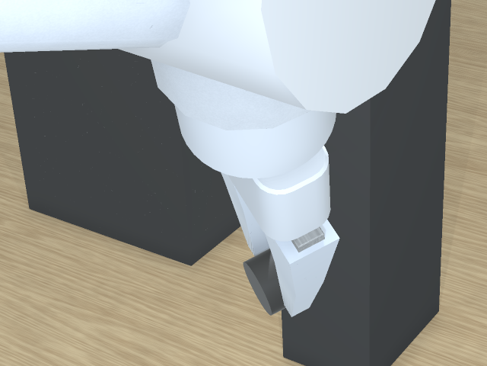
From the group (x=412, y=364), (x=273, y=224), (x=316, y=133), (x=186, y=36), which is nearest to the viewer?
(x=186, y=36)

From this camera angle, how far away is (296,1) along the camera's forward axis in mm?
365

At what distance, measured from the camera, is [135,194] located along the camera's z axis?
2459 millimetres

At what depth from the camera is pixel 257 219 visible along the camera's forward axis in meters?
0.544

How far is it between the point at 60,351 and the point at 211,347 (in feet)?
0.944

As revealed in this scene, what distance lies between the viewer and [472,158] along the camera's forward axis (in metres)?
2.801

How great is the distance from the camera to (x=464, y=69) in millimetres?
3246

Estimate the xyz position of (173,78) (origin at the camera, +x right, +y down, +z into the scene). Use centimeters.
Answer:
(-2.7, -4.0, 44.8)

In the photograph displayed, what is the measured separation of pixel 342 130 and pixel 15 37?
5.004ft

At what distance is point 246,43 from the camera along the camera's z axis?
0.368 metres

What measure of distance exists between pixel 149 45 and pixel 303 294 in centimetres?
24.2

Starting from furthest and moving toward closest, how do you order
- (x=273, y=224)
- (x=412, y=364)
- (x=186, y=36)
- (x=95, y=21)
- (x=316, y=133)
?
1. (x=412, y=364)
2. (x=273, y=224)
3. (x=316, y=133)
4. (x=186, y=36)
5. (x=95, y=21)

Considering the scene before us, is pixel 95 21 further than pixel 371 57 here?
No

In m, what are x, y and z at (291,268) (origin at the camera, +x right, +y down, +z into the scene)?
(0.022, 0.040, 0.551)

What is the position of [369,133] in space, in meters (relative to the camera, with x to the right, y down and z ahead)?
(0.196, -0.076, 1.831)

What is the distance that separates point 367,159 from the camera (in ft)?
6.087

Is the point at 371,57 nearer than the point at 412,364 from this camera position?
Yes

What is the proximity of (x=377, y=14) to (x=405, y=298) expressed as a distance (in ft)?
5.753

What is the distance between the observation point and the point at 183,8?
1.229ft

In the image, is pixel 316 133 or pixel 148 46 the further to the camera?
pixel 316 133

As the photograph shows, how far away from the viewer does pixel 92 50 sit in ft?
7.683

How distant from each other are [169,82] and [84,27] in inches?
3.83

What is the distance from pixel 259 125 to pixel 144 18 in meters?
0.100
